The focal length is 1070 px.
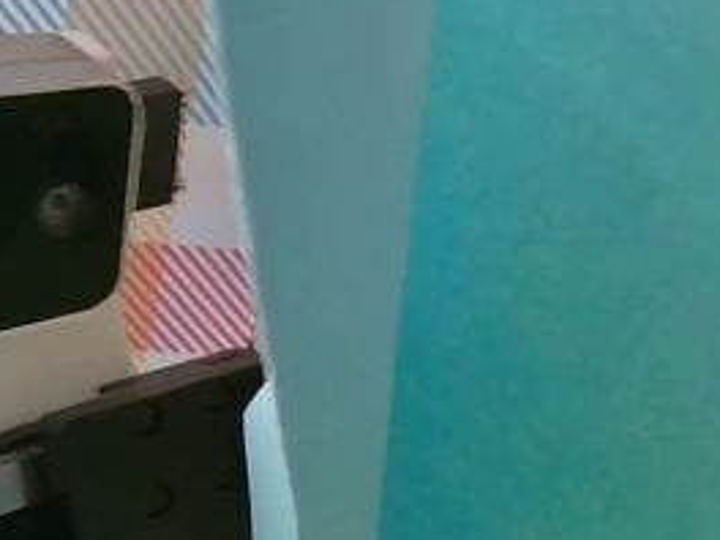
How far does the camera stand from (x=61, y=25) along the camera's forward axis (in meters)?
0.62

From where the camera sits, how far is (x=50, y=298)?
0.18m

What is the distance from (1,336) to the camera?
0.18 metres

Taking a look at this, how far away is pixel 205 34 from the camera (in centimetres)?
65.2

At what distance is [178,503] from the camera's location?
7.59 inches

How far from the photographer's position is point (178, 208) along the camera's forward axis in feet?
2.32

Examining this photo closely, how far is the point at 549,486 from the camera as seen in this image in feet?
0.57

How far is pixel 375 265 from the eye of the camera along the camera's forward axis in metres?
0.08

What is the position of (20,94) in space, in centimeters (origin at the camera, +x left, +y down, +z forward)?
(4.9, -2.5, 15.3)

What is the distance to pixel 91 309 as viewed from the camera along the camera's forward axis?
183 millimetres
